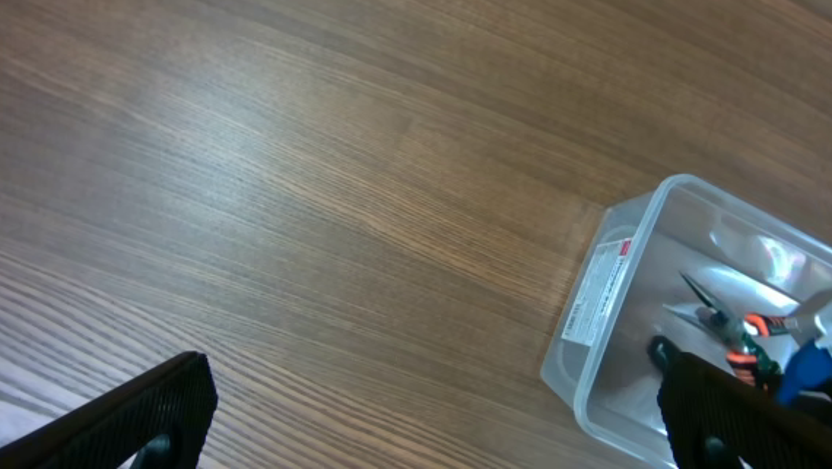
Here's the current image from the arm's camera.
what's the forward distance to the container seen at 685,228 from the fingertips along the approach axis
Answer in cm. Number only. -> 30.1
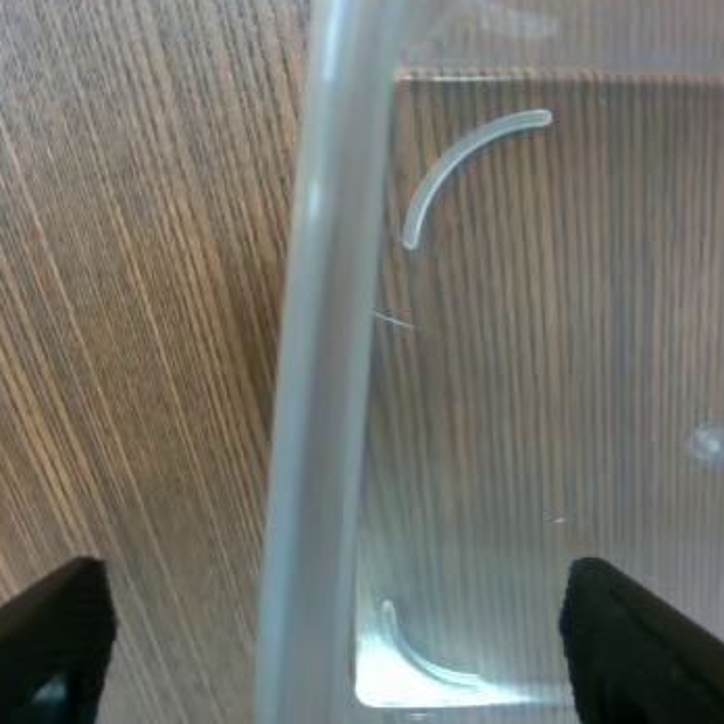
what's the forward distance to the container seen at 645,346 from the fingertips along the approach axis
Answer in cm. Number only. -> 6.8
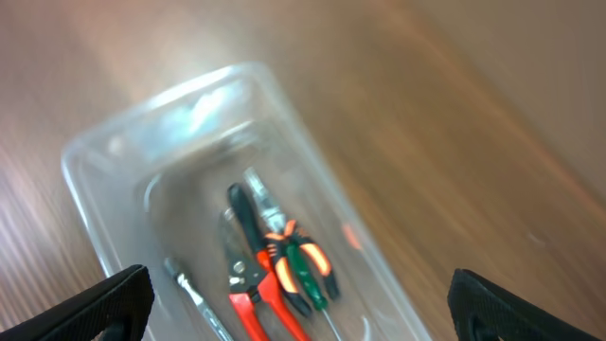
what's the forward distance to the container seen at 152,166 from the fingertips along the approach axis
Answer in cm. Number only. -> 24.2
